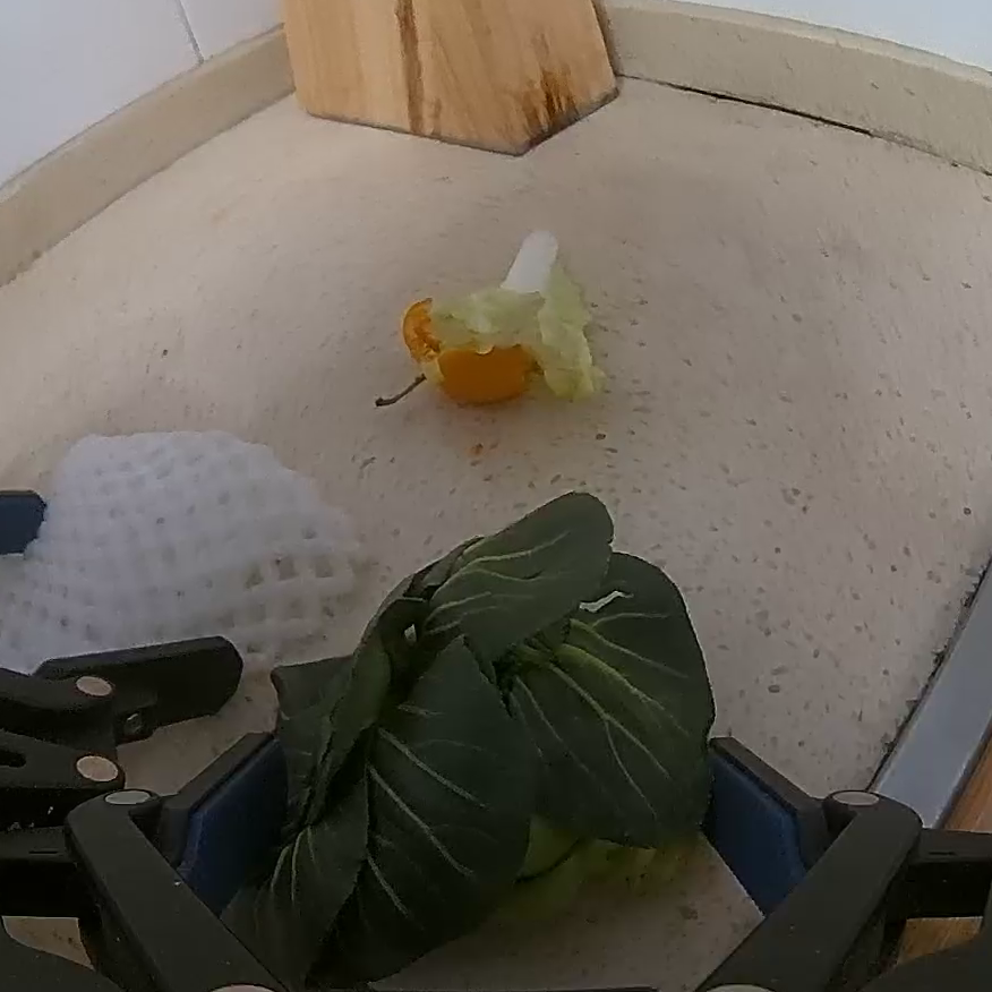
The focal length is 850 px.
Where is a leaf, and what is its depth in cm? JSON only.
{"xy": [614, 703], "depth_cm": 12.0}
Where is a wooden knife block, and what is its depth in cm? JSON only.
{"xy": [413, 28], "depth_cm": 30.2}
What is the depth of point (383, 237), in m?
0.30
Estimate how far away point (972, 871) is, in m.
0.08
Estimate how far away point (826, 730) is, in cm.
15.8
